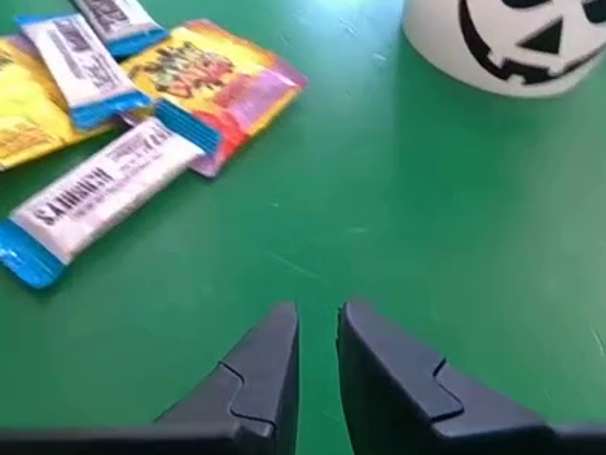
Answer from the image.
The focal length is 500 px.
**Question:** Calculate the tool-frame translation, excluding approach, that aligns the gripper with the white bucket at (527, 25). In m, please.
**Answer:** 0.105m to the right, 0.066m up.

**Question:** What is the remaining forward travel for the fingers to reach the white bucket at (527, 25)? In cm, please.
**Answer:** About 15.6cm.

